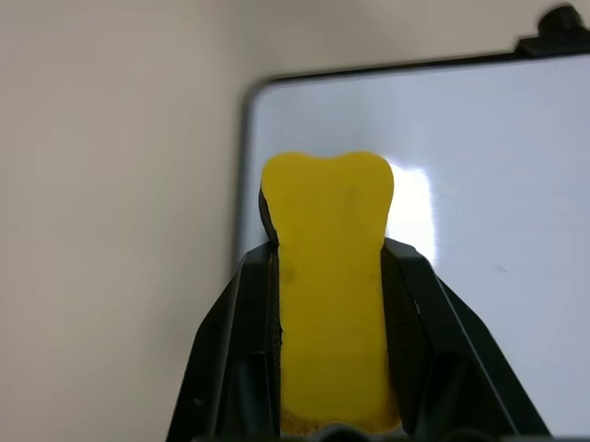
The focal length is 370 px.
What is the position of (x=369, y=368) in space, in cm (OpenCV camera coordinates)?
(1.7, 3.2, 7.8)

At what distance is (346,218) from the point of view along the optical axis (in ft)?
0.30

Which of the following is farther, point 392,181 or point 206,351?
point 392,181

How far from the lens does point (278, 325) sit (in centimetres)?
7.5

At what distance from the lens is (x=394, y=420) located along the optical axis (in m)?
0.07

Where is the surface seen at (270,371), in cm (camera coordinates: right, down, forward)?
(-0.3, 2.6, 6.3)

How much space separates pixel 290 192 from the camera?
0.10m

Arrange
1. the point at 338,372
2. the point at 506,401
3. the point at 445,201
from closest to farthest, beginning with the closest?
the point at 506,401, the point at 338,372, the point at 445,201

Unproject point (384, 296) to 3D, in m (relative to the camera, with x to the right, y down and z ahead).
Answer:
(0.022, 0.017, 0.083)

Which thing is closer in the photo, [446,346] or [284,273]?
[446,346]

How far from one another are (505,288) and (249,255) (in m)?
0.07

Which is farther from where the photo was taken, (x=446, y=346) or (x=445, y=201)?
(x=445, y=201)

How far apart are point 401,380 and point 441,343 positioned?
0.052 feet

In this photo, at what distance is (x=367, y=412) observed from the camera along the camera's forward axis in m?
0.07

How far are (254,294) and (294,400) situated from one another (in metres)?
0.02

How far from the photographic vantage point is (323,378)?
77 millimetres

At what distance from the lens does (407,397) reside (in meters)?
0.07

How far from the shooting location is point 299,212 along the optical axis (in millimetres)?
92

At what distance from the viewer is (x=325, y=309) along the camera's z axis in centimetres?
8.2

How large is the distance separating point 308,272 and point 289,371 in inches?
0.87

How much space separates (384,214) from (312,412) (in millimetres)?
49

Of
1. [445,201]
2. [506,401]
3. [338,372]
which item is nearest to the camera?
[506,401]
